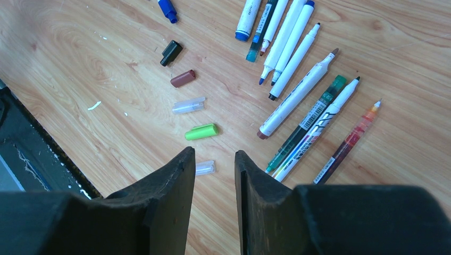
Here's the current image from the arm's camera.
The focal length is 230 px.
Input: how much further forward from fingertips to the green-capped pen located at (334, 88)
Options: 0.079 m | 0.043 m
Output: 0.079 m
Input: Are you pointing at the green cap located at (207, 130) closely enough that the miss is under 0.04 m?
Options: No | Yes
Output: No
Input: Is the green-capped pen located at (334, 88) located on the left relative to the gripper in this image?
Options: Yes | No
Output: No
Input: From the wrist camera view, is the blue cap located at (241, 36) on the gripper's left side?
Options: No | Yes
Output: No
